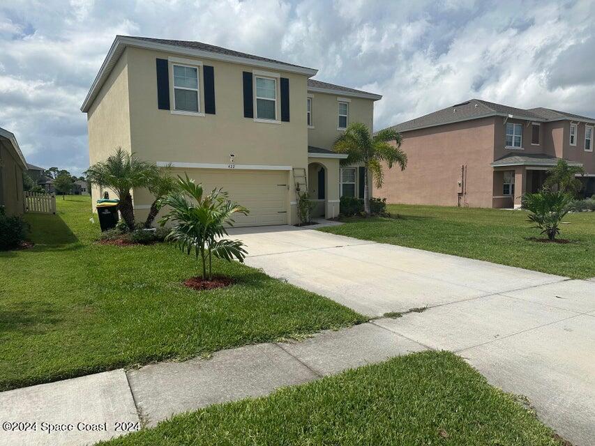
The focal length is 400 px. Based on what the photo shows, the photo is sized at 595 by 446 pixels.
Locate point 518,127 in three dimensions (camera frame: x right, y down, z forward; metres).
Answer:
(15.87, -6.88, 28.69)

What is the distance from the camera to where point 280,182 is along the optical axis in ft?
52.8

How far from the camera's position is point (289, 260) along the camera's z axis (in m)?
9.20

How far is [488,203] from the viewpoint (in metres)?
27.3

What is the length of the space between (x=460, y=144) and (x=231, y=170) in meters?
20.4

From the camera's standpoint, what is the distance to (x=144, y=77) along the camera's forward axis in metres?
12.8

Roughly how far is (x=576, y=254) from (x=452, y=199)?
20421mm

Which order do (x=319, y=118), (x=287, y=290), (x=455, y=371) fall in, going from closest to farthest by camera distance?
1. (x=455, y=371)
2. (x=287, y=290)
3. (x=319, y=118)

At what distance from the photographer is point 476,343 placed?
14.7 ft

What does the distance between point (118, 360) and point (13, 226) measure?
333 inches

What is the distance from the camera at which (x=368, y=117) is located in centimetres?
2105

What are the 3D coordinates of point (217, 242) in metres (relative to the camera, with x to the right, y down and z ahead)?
(-1.37, 0.34, 6.82)

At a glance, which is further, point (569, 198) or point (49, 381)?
point (569, 198)

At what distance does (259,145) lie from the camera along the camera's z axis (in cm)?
1517

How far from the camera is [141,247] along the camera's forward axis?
1023 centimetres

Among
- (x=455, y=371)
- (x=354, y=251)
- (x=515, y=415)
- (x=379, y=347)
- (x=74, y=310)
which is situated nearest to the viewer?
(x=515, y=415)

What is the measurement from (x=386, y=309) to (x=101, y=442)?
3.96 meters

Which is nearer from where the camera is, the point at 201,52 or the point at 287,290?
the point at 287,290

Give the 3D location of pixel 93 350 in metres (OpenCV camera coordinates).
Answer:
(-2.07, 1.30, 4.07)

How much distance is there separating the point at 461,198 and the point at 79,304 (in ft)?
92.2

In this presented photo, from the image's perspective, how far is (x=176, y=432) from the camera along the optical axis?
2797mm

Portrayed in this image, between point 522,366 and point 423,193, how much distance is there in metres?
29.0

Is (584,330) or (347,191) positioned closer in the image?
(584,330)
